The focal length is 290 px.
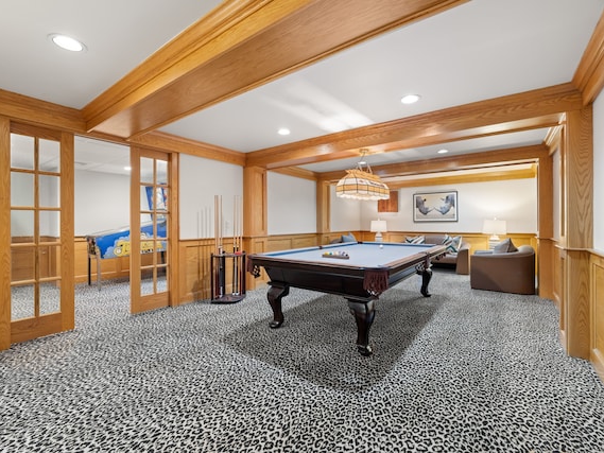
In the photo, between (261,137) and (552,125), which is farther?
(261,137)

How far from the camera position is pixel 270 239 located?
586 centimetres

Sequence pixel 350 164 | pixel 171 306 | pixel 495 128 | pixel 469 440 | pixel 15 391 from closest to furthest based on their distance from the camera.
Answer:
pixel 469 440, pixel 15 391, pixel 495 128, pixel 171 306, pixel 350 164

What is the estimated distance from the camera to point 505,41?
1.94 meters

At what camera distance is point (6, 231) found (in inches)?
107

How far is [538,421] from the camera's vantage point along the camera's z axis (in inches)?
66.7

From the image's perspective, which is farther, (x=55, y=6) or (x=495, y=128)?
(x=495, y=128)

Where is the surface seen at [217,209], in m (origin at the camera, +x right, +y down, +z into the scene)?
(-1.30, -0.26, 4.46)

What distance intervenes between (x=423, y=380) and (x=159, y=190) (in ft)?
15.4

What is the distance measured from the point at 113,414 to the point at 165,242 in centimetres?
323

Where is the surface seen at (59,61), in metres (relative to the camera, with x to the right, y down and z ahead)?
(-1.77, -1.21, 2.13)

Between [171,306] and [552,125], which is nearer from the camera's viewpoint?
[552,125]

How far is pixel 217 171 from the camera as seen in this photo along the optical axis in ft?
15.4

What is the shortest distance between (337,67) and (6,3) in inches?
77.5

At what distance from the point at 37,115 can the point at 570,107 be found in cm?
491

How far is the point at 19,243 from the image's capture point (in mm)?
2941

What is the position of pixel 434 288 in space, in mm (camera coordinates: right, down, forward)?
(2278, 1059, 5085)

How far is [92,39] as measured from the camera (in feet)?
6.15

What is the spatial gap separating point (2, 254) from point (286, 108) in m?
3.02

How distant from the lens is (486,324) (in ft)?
10.8

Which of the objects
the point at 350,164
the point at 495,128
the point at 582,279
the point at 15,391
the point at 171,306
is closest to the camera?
the point at 15,391

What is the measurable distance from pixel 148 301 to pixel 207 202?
5.36ft

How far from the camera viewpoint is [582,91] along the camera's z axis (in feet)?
8.18
